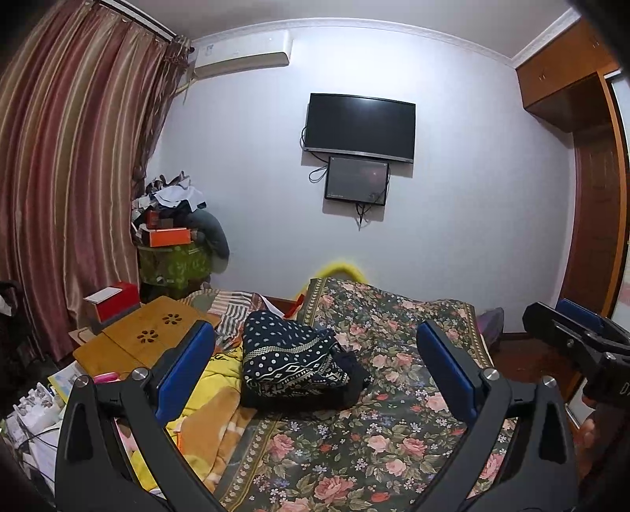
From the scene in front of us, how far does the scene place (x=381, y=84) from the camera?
1.384 m

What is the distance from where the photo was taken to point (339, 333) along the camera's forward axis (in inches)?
29.17

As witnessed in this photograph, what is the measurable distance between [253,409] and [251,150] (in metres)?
1.648

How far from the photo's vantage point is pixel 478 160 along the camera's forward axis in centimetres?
138.8

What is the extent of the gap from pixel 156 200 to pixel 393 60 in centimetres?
198.9

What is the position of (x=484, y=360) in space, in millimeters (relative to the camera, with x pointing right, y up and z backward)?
(619, -397, -663)

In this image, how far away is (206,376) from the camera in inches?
18.36

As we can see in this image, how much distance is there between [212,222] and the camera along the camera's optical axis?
1583 mm

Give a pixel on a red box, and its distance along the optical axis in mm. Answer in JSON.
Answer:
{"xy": [112, 301], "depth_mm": 771}

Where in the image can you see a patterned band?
[289, 360]

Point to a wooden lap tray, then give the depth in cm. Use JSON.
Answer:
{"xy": [138, 343], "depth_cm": 58.2}

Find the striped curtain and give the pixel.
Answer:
[71,197]

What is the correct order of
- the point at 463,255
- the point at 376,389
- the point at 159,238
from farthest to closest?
the point at 463,255 > the point at 159,238 > the point at 376,389

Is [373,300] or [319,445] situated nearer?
[319,445]

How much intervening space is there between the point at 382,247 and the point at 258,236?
89.7 centimetres

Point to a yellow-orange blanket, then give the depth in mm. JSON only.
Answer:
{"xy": [213, 418], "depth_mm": 373}

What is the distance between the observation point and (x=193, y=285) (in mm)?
1578

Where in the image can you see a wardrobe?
(591, 197)

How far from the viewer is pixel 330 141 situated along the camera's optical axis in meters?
1.476

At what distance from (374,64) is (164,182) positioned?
179.1cm

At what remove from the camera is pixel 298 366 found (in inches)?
16.84

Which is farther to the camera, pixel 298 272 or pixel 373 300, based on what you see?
pixel 298 272

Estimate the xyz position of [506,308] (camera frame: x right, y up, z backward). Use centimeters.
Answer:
(163.1, -47.6, -155.8)
